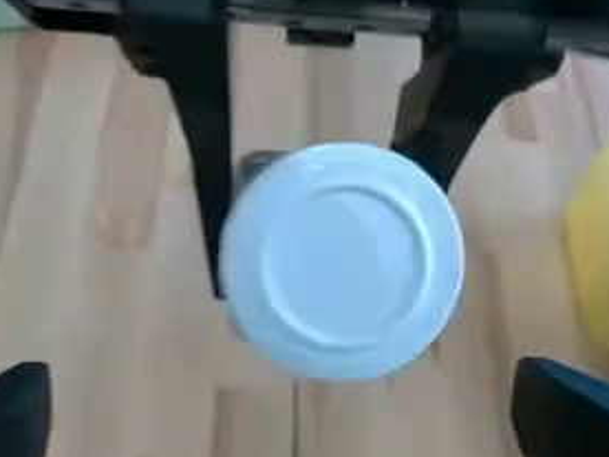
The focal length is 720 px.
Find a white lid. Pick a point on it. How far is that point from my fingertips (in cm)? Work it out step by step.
Where the fingertips would meet: pixel (302, 399), depth ≈ 10.9 cm
White lid: pixel (345, 261), depth ≈ 13.0 cm
Forward = object depth - fingertip depth = 13.0 - 10.9 = 2.1 cm
Right of the fingertips ≈ 1.0 cm
Down from the fingertips ≈ -2.1 cm
Straight-line distance = √(forward² + right² + down²) = √(2.1² + 1.0² + (-2.1)²) = 3.1 cm
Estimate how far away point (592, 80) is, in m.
0.556
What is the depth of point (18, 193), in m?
0.439
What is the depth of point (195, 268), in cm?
43.1
